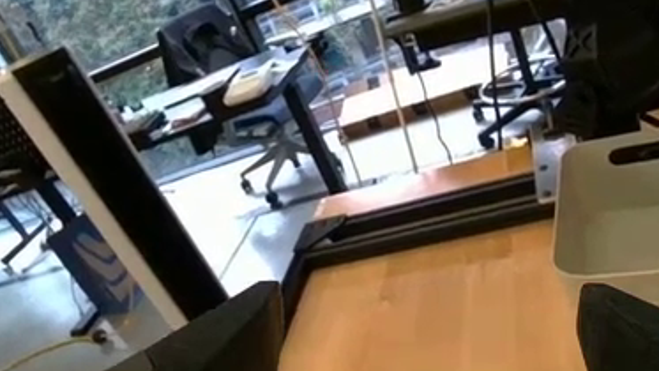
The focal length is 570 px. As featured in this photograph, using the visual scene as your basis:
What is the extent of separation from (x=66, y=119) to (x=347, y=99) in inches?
89.43

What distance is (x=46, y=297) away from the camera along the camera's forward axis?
3.28 metres

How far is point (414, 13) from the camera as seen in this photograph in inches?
38.36

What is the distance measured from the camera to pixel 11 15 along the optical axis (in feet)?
11.89

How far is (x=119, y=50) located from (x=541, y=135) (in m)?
3.40

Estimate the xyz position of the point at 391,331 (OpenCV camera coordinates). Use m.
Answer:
(0.059, 0.138, 0.532)

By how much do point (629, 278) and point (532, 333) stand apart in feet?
0.38

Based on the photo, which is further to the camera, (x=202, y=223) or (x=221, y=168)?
(x=221, y=168)

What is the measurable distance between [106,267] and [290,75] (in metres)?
1.36

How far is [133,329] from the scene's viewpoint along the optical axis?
2.60 meters

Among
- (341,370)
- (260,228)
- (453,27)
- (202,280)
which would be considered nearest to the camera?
(341,370)

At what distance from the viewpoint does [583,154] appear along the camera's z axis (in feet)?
1.69

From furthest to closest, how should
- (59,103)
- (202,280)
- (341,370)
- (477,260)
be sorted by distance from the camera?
(202,280) > (59,103) > (477,260) > (341,370)

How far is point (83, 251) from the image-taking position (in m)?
2.68

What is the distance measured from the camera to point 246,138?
321.2 centimetres

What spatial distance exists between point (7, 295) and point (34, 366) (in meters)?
1.06

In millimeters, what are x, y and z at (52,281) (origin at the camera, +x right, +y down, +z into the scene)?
(-1643, 575, 3461)

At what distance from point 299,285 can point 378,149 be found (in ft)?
7.58

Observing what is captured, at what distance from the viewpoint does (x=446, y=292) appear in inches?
21.58

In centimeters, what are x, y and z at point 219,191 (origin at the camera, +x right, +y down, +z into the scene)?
(-66.1, 4.1, 353.4)

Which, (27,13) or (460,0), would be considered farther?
(27,13)

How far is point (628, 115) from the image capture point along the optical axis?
1.742 ft

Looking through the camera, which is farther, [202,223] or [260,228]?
[202,223]
